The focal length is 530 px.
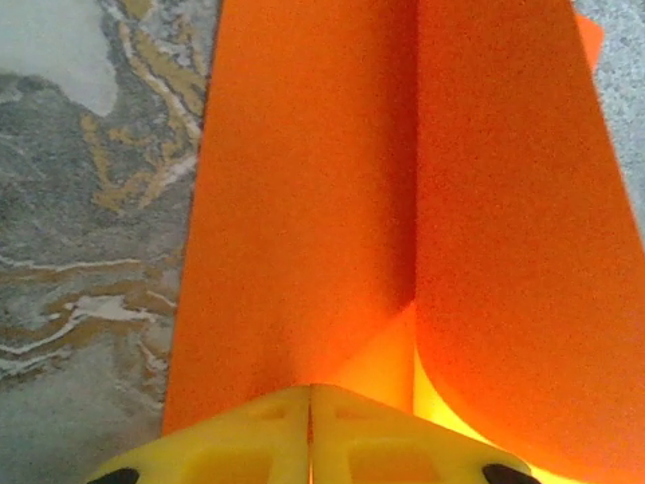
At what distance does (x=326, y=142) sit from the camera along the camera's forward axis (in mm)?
85

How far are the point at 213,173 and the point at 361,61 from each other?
31 millimetres

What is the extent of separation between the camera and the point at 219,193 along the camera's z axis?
0.251 ft

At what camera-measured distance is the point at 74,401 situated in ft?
0.237

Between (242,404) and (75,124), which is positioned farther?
(242,404)

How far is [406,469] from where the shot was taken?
0.073 m

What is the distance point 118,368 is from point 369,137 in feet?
0.178

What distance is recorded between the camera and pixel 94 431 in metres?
0.076

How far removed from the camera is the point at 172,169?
71mm

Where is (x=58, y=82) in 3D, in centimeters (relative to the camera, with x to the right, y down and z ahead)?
(-3.1, -1.9, 5.9)

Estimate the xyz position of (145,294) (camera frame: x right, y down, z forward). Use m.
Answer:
(-0.025, 0.007, 0.074)

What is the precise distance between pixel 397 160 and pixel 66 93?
0.187ft

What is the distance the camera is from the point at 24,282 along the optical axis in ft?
0.208

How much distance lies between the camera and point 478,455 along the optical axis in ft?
0.222
